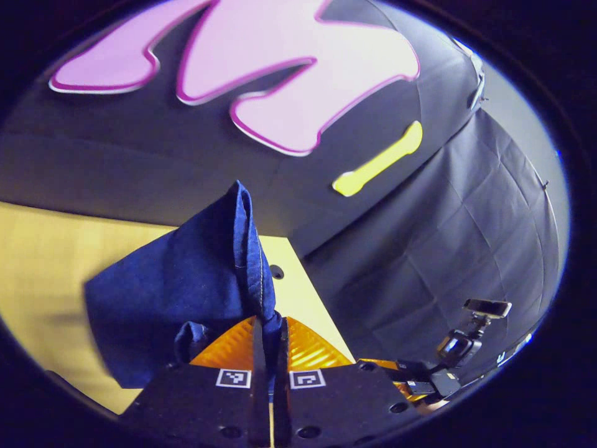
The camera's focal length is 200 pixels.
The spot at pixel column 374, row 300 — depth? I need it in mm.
782 millimetres
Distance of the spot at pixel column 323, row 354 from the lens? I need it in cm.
7.8 centimetres
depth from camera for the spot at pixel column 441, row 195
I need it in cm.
68.1 centimetres
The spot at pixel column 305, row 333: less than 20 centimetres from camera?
yes
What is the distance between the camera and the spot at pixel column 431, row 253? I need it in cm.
72.2 centimetres
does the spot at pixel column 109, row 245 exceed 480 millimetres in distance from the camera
no
